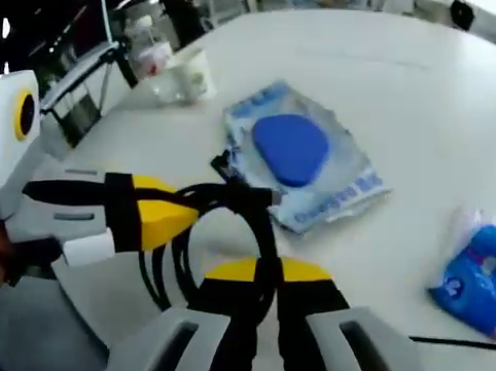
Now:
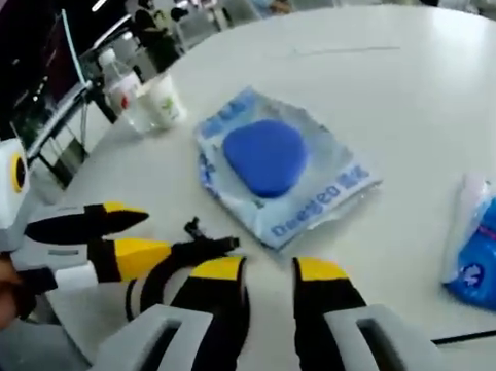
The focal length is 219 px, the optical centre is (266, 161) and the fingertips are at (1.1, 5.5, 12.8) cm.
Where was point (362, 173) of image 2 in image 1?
[377, 180]
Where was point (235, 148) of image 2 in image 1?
[263, 135]
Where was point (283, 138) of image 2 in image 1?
[310, 134]
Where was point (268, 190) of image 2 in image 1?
[292, 180]
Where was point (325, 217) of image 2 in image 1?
[342, 213]
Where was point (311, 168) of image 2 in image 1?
[333, 166]
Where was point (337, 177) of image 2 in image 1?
[355, 179]
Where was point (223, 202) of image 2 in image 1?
[248, 184]
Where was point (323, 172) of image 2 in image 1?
[343, 172]
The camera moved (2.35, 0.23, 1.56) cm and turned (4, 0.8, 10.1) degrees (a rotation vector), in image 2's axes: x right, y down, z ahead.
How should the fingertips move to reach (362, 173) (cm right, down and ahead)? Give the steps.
Same point in image 1: (377, 180)
Lens distortion: too large to triangulate
Depth ≈ 16.2 cm
Right of the camera ≈ 7.7 cm
Down from the camera ≈ 1.0 cm
From the fingertips = (right, down, depth) - fingertips = (7.7, 1.0, 16.2) - (1.1, 5.5, 12.8) = (6.6, -4.5, 3.4) cm
Between the fingers? no
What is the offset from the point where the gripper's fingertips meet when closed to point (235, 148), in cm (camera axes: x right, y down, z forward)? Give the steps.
Same point in image 1: (263, 135)
Lens distortion: small
With the camera's turn undone = (263, 135) rotated by (-4, -0.8, -10.1) degrees = (257, 152)
Parallax in x = 257 - 235 = 22 px
Pixels from centre = 257 - 266 = -9 px
Depth = (focal length × move right - pixels from centre × move ahead) / parallax = (219 × 2.35 - (-9) × 1.56) / 22 = (514.65 - (-14.04)) / 22 = 528.69 / 22 = 24.0 cm
Right of the camera = (x - centre x) × depth / focal length = (235 - 266) × 24.0 / 219 = -3.4 cm
Down from the camera = (y - centre y) × depth / focal length = (148 - 161) × 24.0 / 219 = -1.4 cm
From the fingertips = (right, down, depth) - fingertips = (-3.4, -1.4, 24.0) - (1.1, 5.5, 12.8) = (-4.5, -6.9, 11.2) cm
Between the fingers? no
